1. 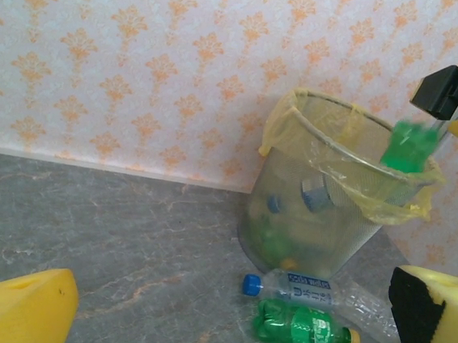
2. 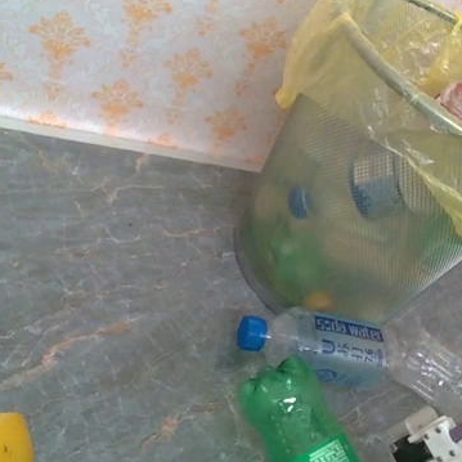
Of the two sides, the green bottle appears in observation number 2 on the right.
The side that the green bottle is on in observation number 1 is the right.
